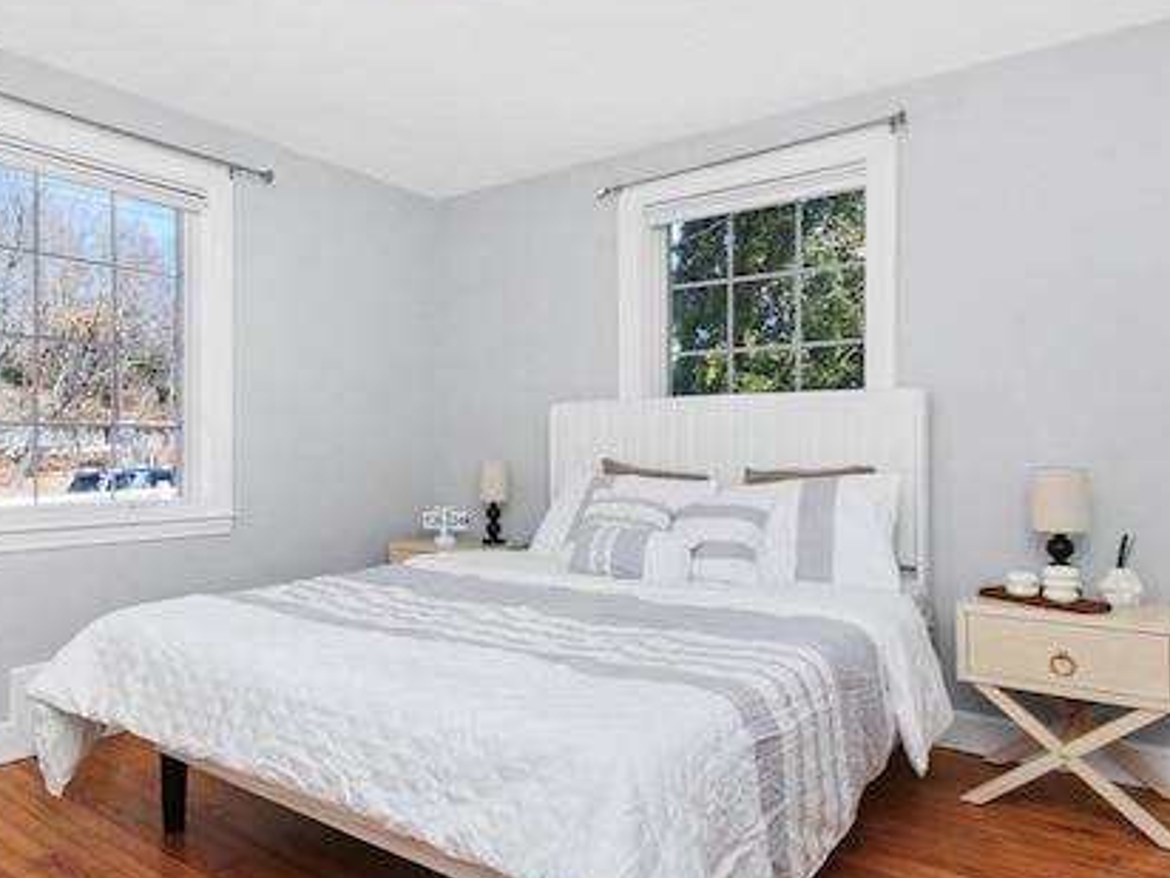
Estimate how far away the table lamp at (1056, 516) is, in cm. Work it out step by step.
Edge pixels: (1060, 466), (1060, 565)
Actual size ≈ 30.6 cm
Size in pixels = 565 − 466 = 99 px
Focal length ≈ 880 px
Distance from the camera = focal length × actual size / size in pixels = 880 × 30.6 / 99 = 272.0 cm
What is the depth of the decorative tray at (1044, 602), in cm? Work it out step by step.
Edge pixels: (978, 591), (1111, 610)
Actual size ≈ 39.4 cm
Size in pixels = √((1111 − 978)² + (610 − 591)²) = 134 px
Distance from the camera = focal length × actual size / size in pixels = 880 × 39.4 / 134 = 258.7 cm
